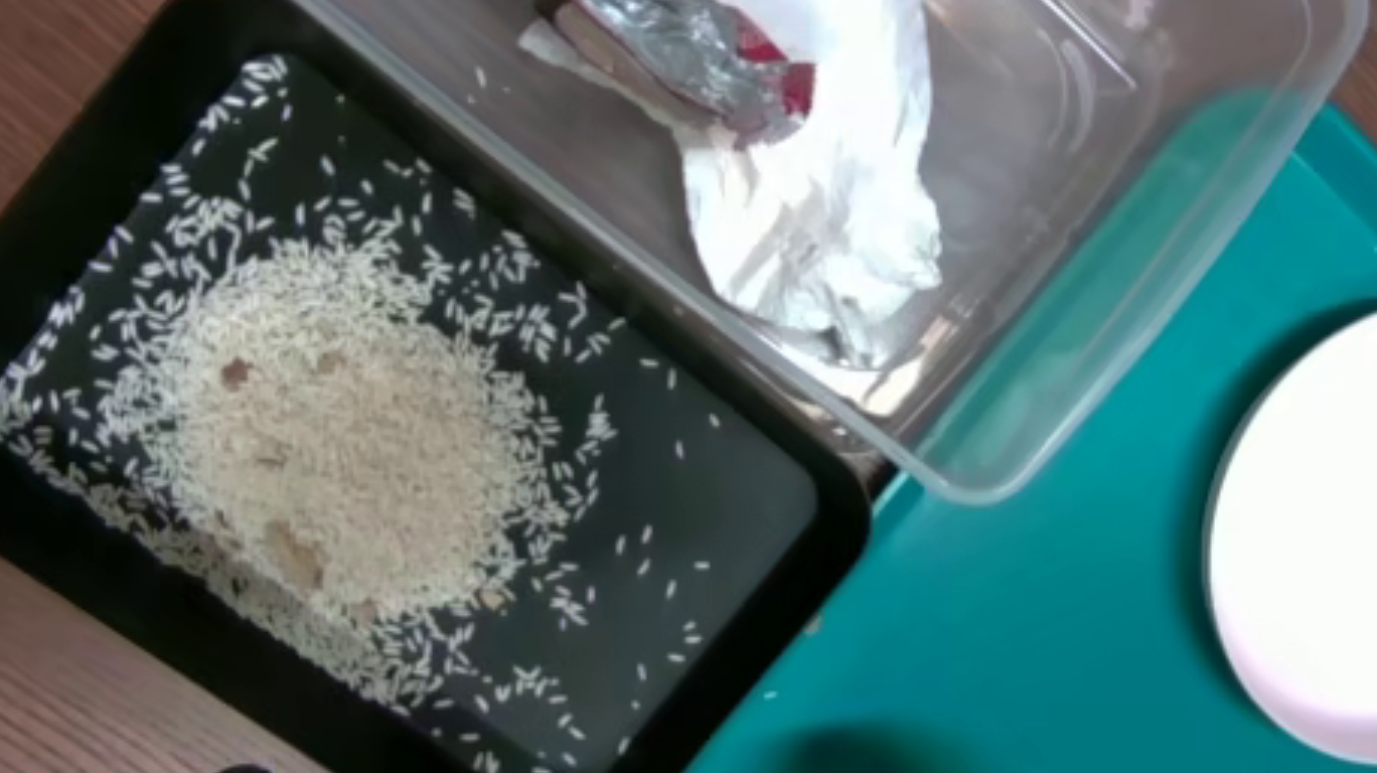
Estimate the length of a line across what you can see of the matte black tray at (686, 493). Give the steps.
Actual size ≈ 29.5 cm
Opposite edges: (25, 190), (710, 729)
Size in the image = √((710 - 25)² + (729 - 190)²) = 872 px
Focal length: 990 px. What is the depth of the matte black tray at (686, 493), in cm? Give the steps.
Depth = focal length × actual size / size in the image = 990 × 29.5 / 872 = 33.5 cm
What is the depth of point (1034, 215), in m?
0.36
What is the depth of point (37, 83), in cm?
31.5
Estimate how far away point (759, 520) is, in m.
0.37
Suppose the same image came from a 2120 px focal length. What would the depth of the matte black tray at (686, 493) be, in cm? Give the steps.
Depth = focal length × actual size / size in the image = 2120 × 29.5 / 872 = 71.7 cm
